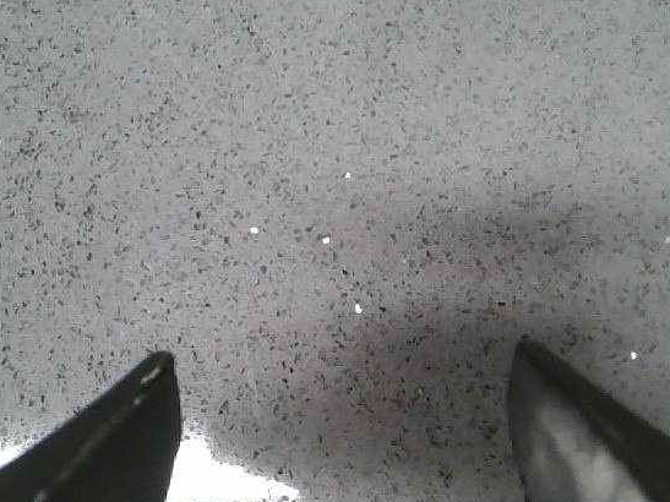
Question: distance camera the spot at pixel <654, 6>
A rough figure will do.
Answer: ~252 mm

Question: What's the range from the camera to the spot at pixel <333, 340>? A rough figure will do.
Answer: ~227 mm

Question: which is nearer, the spot at pixel <555, 361> or the spot at pixel <86, 156>
Answer: the spot at pixel <555, 361>

